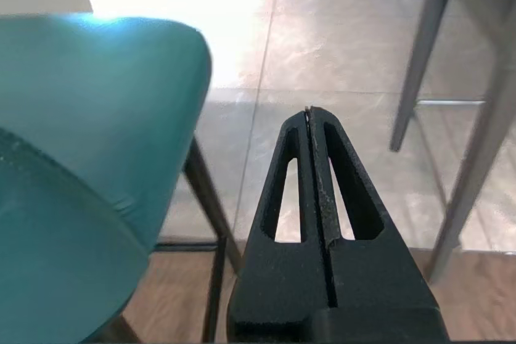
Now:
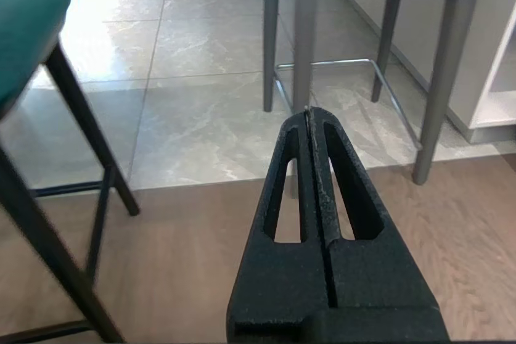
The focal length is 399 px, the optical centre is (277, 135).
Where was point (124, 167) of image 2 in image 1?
[229, 208]
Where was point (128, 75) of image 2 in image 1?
[238, 83]
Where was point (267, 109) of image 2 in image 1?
[395, 148]
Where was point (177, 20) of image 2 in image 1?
[291, 15]
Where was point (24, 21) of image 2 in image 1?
[160, 154]
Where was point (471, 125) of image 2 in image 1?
out of view
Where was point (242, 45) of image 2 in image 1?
[363, 55]
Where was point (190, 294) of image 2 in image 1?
out of view
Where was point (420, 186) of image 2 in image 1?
out of view
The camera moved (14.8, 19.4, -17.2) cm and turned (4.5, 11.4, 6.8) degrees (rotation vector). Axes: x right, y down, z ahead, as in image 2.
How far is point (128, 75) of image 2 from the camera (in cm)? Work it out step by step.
In image 1: (238, 83)
Lens distortion: small
Corrected for the turn = (238, 83) rotated by (-4.5, -11.4, -6.8) degrees = (152, 123)
Shift in y = 123 − 75 = 48 px
Pixels from centre = 123 − 135 = -12 px
Depth = (focal length × move down − pixels from centre × move ahead) / shift = (399 × 19.4 − (-12) × (-17.2)) / 48 = (7740.6 − 206.4) / 48 = 7534.2 / 48 = 157.0 cm
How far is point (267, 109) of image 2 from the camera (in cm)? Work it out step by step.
In image 1: (395, 148)
Lens distortion: small
Corrected for the turn = (395, 148) rotated by (-4.5, -11.4, -6.8) degrees = (315, 169)
Shift in y = 169 − 109 = 60 px
Pixels from centre = 169 − 135 = 34 px
Depth = (focal length × move down − pixels from centre × move ahead) / shift = (399 × 19.4 − 34 × (-17.2)) / 60 = (7740.6 − (-584.8)) / 60 = 8325.4 / 60 = 138.8 cm
